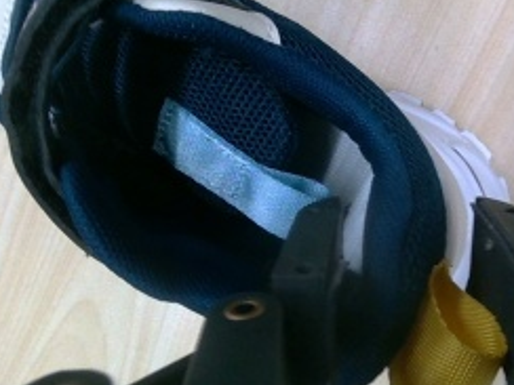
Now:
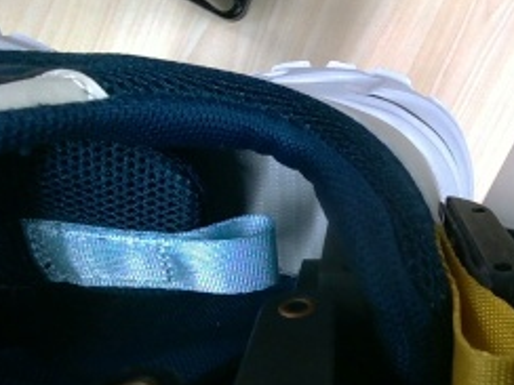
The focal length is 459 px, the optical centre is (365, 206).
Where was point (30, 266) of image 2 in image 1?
moved
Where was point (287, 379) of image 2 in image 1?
on the gripper
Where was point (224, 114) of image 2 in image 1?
moved
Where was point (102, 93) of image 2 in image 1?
moved
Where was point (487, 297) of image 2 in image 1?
on the gripper
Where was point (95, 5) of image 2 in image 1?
out of view
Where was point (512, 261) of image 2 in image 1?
on the gripper
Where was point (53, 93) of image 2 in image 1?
moved
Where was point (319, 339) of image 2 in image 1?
on the gripper
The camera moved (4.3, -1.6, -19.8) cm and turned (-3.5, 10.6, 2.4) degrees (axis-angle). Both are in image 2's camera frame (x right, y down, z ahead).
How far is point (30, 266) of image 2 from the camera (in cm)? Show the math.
Match in image 1: it moved, so can't triangulate
Depth ≈ 10.1 cm
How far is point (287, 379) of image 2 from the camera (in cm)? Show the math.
Match in image 1: it moves with the camera, so can't triangulate
Depth ≈ 5.8 cm
